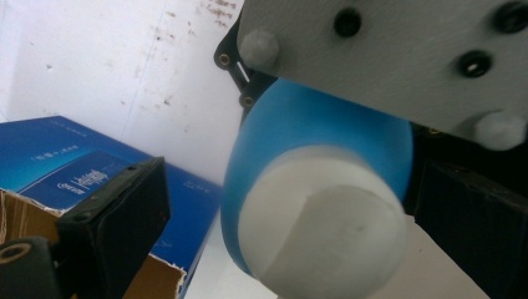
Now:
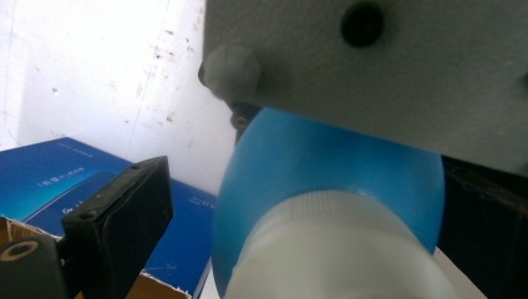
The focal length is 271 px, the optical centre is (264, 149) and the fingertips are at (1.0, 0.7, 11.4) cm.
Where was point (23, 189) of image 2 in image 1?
[16, 162]
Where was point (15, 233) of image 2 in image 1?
[8, 204]
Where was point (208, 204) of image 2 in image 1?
[202, 189]
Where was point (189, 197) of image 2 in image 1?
[184, 181]
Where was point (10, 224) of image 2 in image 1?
[4, 195]
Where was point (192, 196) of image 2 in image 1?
[186, 180]
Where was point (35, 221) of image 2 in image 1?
[30, 192]
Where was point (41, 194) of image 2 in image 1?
[36, 168]
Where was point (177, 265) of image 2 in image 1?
[172, 243]
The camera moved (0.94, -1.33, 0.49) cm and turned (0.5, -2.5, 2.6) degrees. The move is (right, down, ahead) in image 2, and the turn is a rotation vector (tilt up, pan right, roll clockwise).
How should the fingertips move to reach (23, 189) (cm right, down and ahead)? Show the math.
Same point in image 1: (16, 162)
Lens distortion: small
Corrected for the turn = (16, 162) rotated by (-0.5, 2.5, -2.6) degrees = (38, 174)
Shift in x = 38 - 23 = 15 px
Pixels from centre = 38 - 264 = -226 px
Depth = (focal length · move right - pixels from centre · move ahead) / shift = (271 · 0.94 - (-226) · 0.49) / 15 = (254.74 - (-110.74)) / 15 = 365.48 / 15 = 24.4 cm
Right of the camera ≈ -22.0 cm
Down from the camera ≈ 3.7 cm
Offset = (right, down, depth) - fingertips = (-22.0, 3.7, 24.4) - (1.0, 0.7, 11.4) = (-23.0, 3.0, 13.0) cm
Is that point where the fingertips would close? no
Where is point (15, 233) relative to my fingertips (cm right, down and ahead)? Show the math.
Same point in image 1: (8, 204)
Lens distortion: small
Corrected for the turn = (8, 204) rotated by (-0.5, 2.5, -2.6) degrees = (32, 215)
Shift in y = 215 - 233 = -18 px
Pixels from centre = 215 - 149 = 66 px
Depth = (focal length · move down - pixels from centre · move ahead) / shift = (271 · (-1.33) - 66 · 0.49) / (-18) = (-360.43 - 32.34) / (-18) = -392.77 / (-18) = 21.8 cm
Right of the camera ≈ -20.2 cm
Down from the camera ≈ 6.8 cm
Offset = (right, down, depth) - fingertips = (-20.2, 6.8, 21.8) - (1.0, 0.7, 11.4) = (-21.2, 6.1, 10.4) cm
Is that point where the fingertips would close? no
